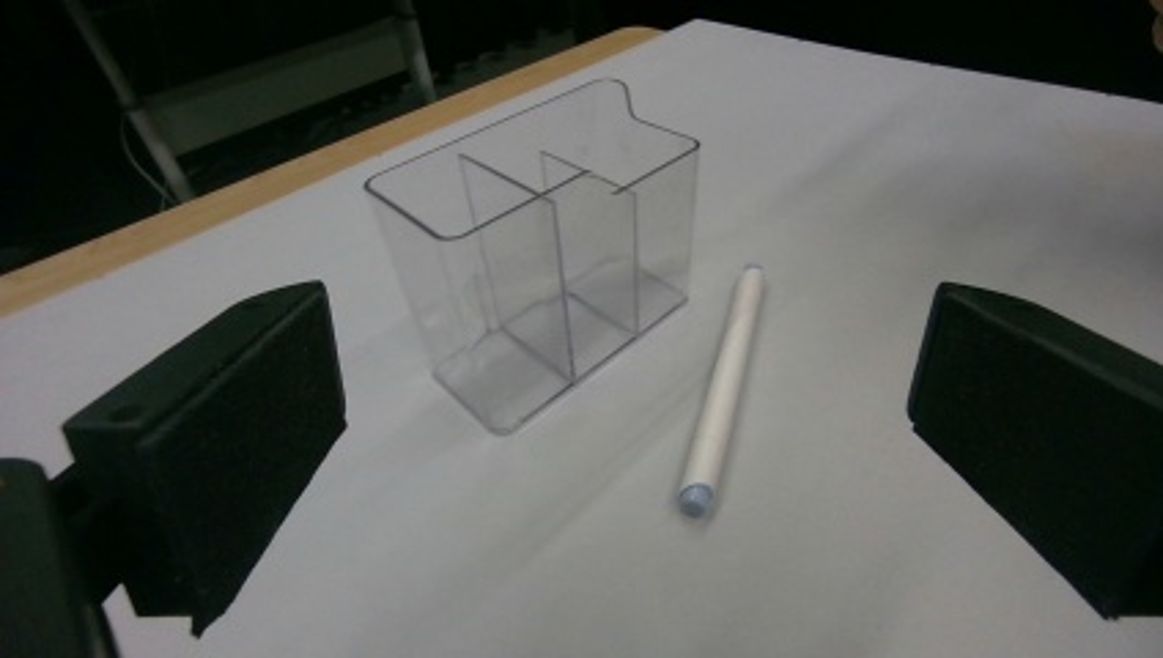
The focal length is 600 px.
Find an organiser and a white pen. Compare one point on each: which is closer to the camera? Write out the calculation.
Organiser: pixel (538, 212), depth: about 20.7 cm
White pen: pixel (717, 418), depth: about 24.3 cm
Depths: 20.7 < 24.3
Closer to the camera: organiser
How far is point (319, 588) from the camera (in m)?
0.217
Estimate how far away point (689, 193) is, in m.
0.266
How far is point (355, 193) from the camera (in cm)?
43.0
